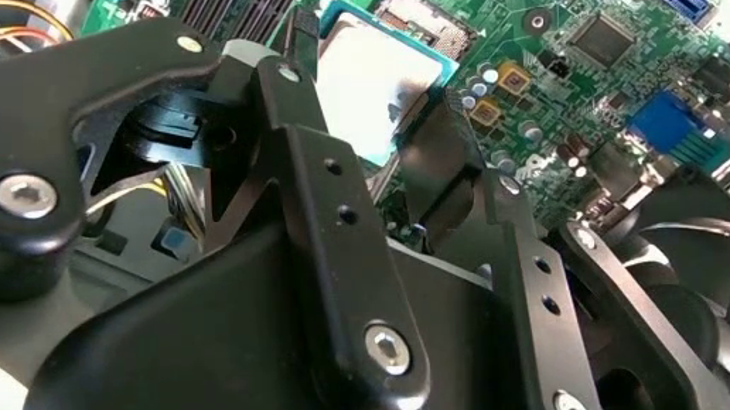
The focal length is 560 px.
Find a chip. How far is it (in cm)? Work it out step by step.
Pixel: (601, 40)
Opposite edges: (589, 57), (616, 25)
Span in the image = √((616 - 589)² + (57 - 25)²) = 42 px
Actual span ≈ 1.6 cm
Distance from the camera = focal length × actual span / span in the image = 560 × 1.6 / 42 = 21.3 cm
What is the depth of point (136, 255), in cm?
30.4
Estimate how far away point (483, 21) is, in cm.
22.7
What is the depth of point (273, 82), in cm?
10.9
